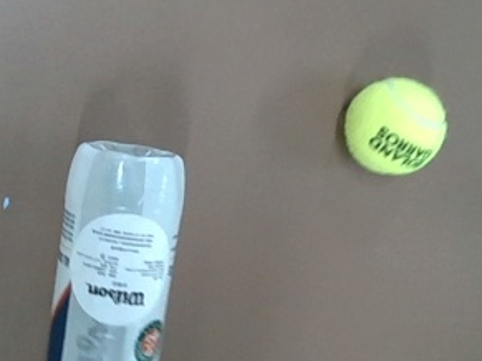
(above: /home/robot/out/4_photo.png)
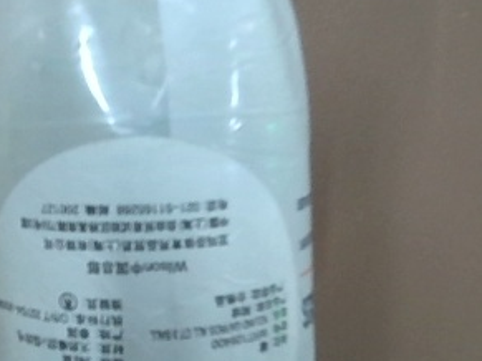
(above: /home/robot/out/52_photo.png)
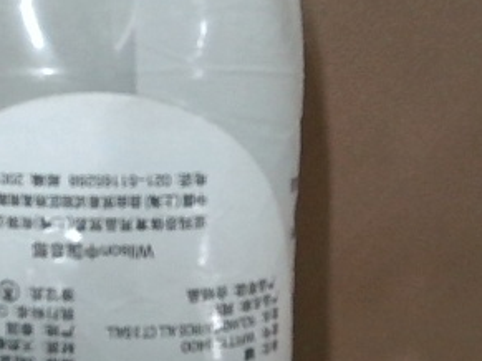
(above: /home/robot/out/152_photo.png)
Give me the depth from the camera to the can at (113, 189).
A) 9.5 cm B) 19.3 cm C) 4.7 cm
A)
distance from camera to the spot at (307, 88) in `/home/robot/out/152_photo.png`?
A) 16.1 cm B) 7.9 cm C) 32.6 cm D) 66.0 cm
A)
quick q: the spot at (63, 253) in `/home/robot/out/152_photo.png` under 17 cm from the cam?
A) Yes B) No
A)
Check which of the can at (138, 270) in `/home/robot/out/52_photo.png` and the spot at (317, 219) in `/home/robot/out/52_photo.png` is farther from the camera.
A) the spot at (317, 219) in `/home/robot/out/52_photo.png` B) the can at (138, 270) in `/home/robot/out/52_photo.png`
A)
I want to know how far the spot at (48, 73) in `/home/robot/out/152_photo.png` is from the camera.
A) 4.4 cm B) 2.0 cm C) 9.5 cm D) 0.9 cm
C)
